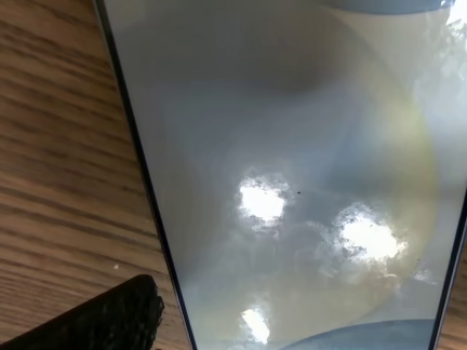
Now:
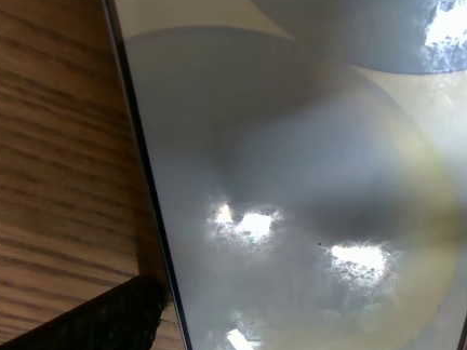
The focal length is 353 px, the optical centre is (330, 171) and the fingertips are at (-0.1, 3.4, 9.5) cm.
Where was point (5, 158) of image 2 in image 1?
[0, 107]
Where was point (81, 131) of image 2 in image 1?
[68, 79]
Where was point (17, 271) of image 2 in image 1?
[19, 220]
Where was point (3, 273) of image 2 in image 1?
[6, 222]
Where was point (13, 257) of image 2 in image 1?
[14, 206]
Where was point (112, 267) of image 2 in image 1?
[105, 217]
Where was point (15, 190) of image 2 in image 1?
[12, 139]
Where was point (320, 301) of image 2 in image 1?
[307, 256]
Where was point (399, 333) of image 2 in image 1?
[382, 287]
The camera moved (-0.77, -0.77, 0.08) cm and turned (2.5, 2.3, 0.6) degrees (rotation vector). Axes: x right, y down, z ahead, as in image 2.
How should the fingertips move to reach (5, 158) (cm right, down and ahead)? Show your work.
Same point in image 1: (0, 107)
Lens distortion: small
Without the rotation = (0, 107) rotated by (-2.5, -2.3, -0.6) degrees = (-26, 124)
Shift in y = 124 − 158 = -34 px
Pixels from centre = 124 − 171 = -47 px
Depth = (focal length × move down − pixels from centre × move ahead) / shift = (353 × (-0.77) − (-47) × 0.08) / (-34) = (-271.81 − (-3.76)) / (-34) = -268.05 / (-34) = 7.9 cm
Right of the camera = (x − centre x) × depth / focal length = (5 − 330) × 7.9 / 353 = -7.3 cm
Down from the camera = (y − centre y) × depth / focal length = (158 − 171) × 7.9 / 353 = -0.3 cm
Offset = (right, down, depth) − fingertips = (-7.3, -0.3, 7.9) − (-0.1, 3.4, 9.5) = (-7.2, -3.7, -1.6) cm
Would closing now pinch that exact spot? no
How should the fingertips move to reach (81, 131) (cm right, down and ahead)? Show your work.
Same point in image 1: (68, 79)
Lens distortion: small
Without the rotation = (68, 79) rotated by (-2.5, -2.3, -0.6) degrees = (47, 96)
Shift in y = 96 − 131 = -35 px
Pixels from centre = 96 − 171 = -75 px
Depth = (focal length × move down − pixels from centre × move ahead) / shift = (353 × (-0.77) − (-75) × 0.08) / (-35) = (-271.81 − (-6)) / (-35) = -265.81 / (-35) = 7.6 cm
Right of the camera = (x − centre x) × depth / focal length = (81 − 330) × 7.6 / 353 = -5.4 cm
Down from the camera = (y − centre y) × depth / focal length = (131 − 171) × 7.6 / 353 = -0.9 cm
Offset = (right, down, depth) − fingertips = (-5.4, -0.9, 7.6) − (-0.1, 3.4, 9.5) = (-5.3, -4.3, -1.9) cm
Would closing now pinch that exact spot? no
